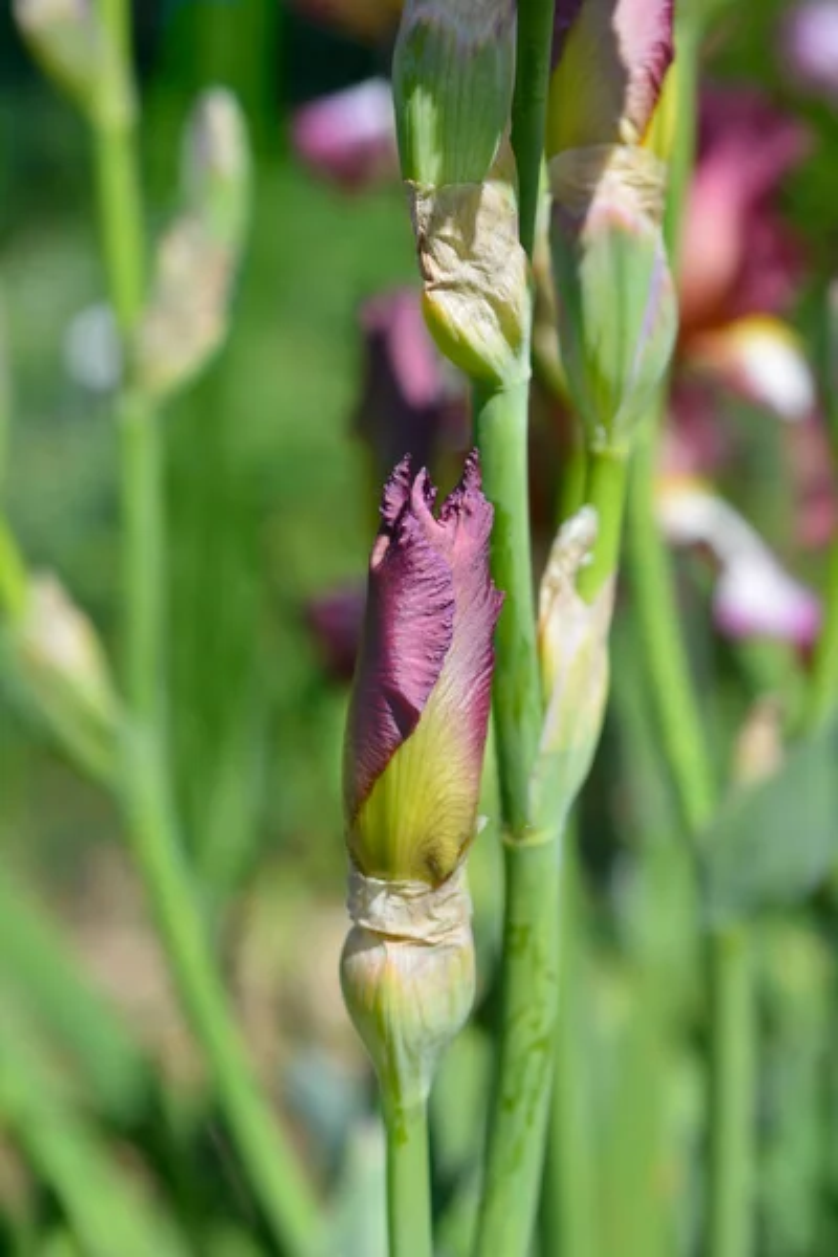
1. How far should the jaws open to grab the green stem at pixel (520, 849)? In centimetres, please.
about 0.7 cm
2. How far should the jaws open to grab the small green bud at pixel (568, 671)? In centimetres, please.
about 0.9 cm
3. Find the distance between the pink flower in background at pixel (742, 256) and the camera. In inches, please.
about 24.7 in
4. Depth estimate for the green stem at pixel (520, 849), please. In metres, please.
about 0.368 m
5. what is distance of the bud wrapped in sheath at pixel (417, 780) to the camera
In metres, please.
about 0.342 m
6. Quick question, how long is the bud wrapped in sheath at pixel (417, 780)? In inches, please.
about 3.6 in
